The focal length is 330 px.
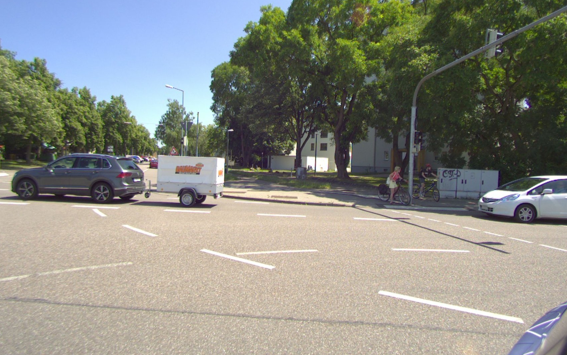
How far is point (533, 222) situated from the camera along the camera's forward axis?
1050 centimetres

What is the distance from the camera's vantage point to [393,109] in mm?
22153

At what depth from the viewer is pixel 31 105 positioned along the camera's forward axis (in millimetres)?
33586

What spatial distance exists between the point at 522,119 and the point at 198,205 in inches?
654

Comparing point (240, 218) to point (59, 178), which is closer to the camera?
point (240, 218)

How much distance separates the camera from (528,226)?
381 inches

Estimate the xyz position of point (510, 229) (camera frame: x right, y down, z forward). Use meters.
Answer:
(5.84, 1.27, 8.84)

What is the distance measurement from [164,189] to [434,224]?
27.8ft

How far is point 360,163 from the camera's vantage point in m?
50.4

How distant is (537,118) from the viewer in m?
18.4

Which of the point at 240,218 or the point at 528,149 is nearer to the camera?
the point at 240,218

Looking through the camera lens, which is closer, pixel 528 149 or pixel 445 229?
pixel 445 229

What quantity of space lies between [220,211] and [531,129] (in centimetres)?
1643

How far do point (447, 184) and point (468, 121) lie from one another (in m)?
3.59

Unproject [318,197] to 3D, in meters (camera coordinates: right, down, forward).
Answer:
(1.61, 0.90, 15.37)

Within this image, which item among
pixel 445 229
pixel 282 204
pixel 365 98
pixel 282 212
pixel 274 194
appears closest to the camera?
pixel 445 229

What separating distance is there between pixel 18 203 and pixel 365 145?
45.2 metres

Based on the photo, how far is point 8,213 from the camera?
26.3ft

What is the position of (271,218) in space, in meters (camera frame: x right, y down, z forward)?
(-0.35, 1.09, 9.08)

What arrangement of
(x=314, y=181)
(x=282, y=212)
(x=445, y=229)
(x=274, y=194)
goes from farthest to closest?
(x=314, y=181) → (x=274, y=194) → (x=282, y=212) → (x=445, y=229)

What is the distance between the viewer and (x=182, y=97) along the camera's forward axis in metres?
32.3

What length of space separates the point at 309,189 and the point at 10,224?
557 inches

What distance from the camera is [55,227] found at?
680cm
